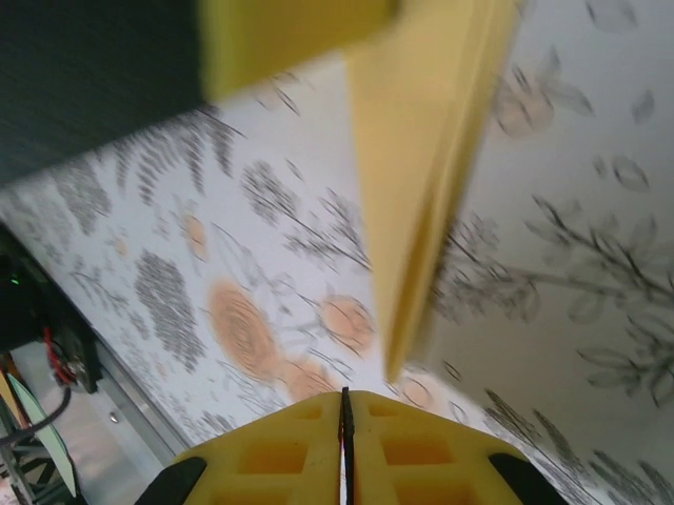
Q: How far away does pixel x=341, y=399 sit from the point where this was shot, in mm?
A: About 83 mm
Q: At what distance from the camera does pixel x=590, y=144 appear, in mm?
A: About 64 mm
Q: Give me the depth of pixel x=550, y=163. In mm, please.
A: About 69 mm
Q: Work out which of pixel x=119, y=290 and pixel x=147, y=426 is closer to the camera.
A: Pixel x=119, y=290
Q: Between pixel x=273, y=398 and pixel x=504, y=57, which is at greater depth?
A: Pixel x=273, y=398
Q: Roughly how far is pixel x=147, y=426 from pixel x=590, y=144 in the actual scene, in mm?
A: About 308 mm
